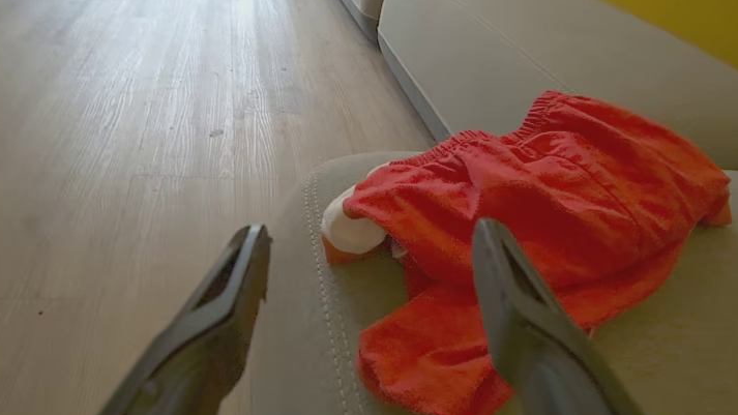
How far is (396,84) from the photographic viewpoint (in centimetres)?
148.6

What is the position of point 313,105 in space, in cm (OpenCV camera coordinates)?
(-14.3, -26.1, 128.7)

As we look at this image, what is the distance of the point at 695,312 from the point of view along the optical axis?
318 mm

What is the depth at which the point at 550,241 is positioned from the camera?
26.7 centimetres

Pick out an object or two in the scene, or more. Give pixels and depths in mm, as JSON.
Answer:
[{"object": "clothing", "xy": [532, 218], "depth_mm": 266}]

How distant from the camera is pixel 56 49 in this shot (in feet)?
4.207

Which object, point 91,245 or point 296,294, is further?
point 91,245

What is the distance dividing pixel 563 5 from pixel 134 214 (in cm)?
98.2

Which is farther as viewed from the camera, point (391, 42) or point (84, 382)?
point (391, 42)

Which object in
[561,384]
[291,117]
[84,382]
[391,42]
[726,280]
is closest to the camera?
[561,384]

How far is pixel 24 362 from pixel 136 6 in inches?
53.91

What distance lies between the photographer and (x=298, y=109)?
1.253 metres

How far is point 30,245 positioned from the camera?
757 mm

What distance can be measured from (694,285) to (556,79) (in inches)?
19.82

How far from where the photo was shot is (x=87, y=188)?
0.882 m

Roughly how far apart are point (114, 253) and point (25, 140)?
37.9 cm

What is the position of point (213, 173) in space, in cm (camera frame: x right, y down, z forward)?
(-29.9, -6.6, 98.3)

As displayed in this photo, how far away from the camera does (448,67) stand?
3.471 ft
